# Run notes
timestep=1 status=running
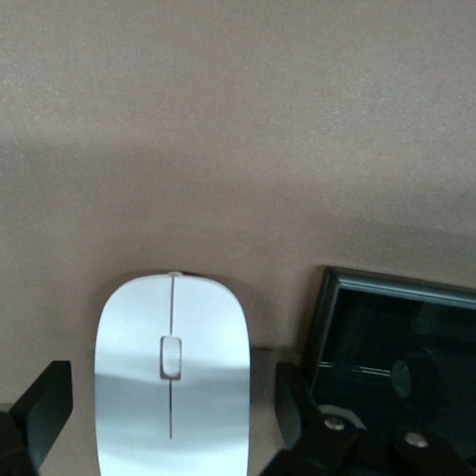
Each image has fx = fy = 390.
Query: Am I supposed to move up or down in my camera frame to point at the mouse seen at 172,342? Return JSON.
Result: {"answer": "up"}
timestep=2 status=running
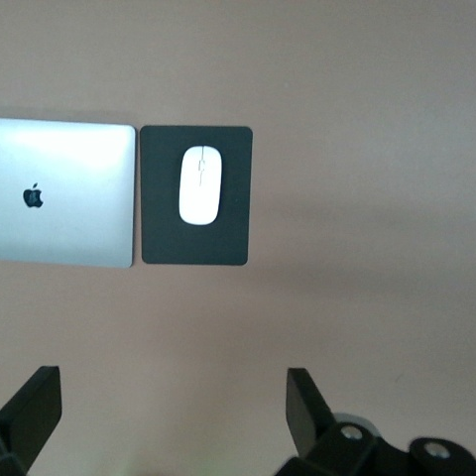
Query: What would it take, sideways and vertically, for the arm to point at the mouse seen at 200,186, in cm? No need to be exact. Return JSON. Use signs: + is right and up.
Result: {"right_cm": 1, "up_cm": 11}
